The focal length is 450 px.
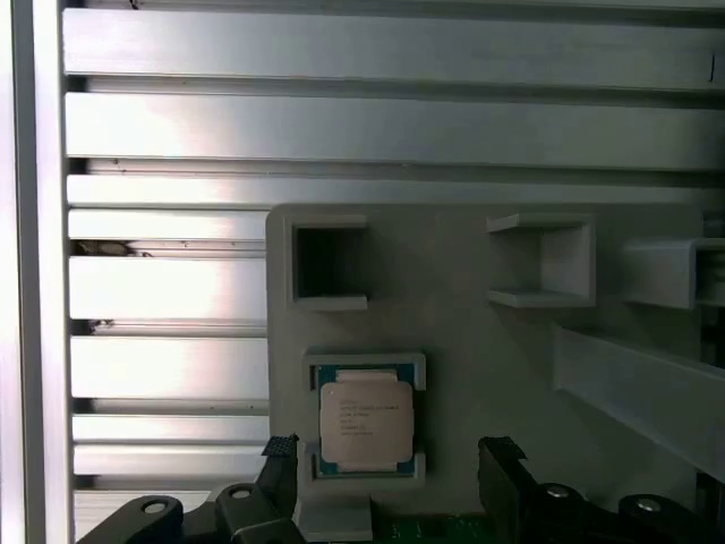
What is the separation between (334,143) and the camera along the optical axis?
0.222 m

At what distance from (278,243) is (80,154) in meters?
0.108

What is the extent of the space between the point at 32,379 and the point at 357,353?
0.542 ft

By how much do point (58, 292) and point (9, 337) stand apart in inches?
1.28

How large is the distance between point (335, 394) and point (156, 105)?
0.165 metres

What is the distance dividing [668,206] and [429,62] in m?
0.140

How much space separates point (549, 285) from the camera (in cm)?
21.3

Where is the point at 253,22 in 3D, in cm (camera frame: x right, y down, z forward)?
(-5.4, -12.5, 21.8)

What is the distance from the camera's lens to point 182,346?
0.225 meters

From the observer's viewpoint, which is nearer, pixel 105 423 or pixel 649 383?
pixel 649 383

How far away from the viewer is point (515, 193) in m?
0.226

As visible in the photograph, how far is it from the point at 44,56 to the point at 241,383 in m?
0.187

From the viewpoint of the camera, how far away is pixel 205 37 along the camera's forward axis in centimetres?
21.8

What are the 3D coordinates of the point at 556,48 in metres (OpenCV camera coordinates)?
(0.097, -0.115, 0.222)

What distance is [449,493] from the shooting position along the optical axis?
22.7 cm

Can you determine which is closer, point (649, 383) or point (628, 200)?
point (649, 383)

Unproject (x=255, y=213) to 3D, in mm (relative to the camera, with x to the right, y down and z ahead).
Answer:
(-53, -32, 223)

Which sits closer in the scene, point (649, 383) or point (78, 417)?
point (649, 383)

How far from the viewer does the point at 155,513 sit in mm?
92

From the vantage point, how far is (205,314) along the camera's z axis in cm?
22.5

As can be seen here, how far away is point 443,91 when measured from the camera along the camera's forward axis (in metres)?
0.223
